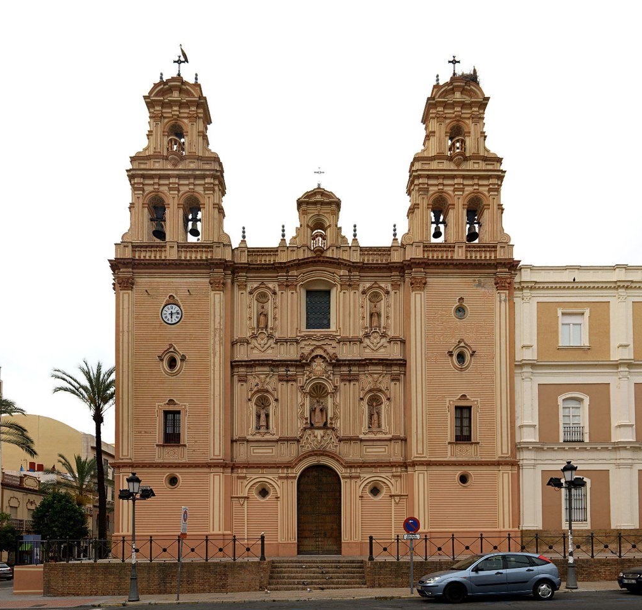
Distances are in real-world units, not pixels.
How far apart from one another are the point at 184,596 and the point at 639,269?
2415 centimetres

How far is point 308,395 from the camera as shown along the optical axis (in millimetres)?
40494

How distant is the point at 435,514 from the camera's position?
129 feet

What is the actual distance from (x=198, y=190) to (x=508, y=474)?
18.6 metres

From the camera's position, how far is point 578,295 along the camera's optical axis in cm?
4127

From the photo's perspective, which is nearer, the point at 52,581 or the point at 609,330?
the point at 52,581

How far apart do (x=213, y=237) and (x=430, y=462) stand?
1373cm

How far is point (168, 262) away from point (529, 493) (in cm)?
1858

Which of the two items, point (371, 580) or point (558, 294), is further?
point (558, 294)

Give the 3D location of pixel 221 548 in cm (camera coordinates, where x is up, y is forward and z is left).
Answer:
(-994, 3783, 405)

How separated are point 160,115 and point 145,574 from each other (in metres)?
20.8

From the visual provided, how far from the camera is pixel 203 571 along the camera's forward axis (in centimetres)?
3311

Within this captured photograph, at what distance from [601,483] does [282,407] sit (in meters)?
14.1

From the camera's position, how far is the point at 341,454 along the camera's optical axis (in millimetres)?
39988

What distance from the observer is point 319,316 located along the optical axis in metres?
41.6

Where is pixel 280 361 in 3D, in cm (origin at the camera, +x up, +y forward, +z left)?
(-248, 4040, 177)

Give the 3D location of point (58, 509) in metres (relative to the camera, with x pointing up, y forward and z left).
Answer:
(-14.20, 64.24, 18.18)

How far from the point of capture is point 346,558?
3670 centimetres

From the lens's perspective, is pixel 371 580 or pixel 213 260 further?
pixel 213 260

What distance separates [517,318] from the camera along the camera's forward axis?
135 feet

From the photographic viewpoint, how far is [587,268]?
136 feet
